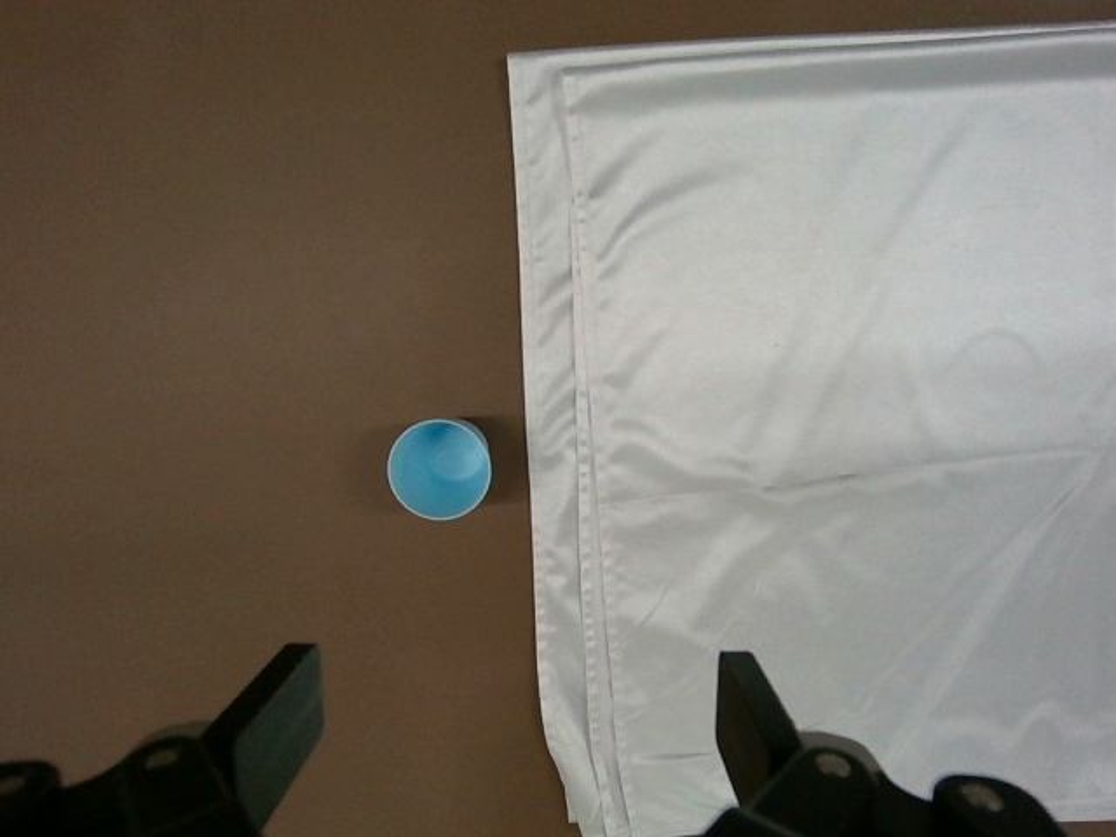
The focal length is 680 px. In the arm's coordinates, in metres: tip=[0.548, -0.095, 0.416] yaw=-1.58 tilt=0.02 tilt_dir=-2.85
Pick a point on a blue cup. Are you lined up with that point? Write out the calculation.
Blue cup: pixel (440, 462)
Where the gripper would land: (548, 444)
Offset right in the image ≈ -0.094 m
Offset up in the image ≈ -0.014 m
Image right, in the arm's axes = (cos(yaw), sin(yaw)) = (cos(-1.58), sin(-1.58)) = (-0.009, -1.000)
Image up, in the arm's axes = (-sin(yaw), cos(yaw)) = (1.000, -0.009)
Move = offset right × image right + offset up × image up = -0.094 × (-0.009, -1.000) + (-0.014) × (1.000, -0.009) = (-0.013, 0.094) m
Target = tip + move = (0.548, -0.095) + (-0.013, 0.094) = (0.535, -0.001) m
Length of the move = √((-0.013)² + 0.094²) = 0.095 m
Lined up (within 0.02 m)? 0.095 ≥ 0.02, so no
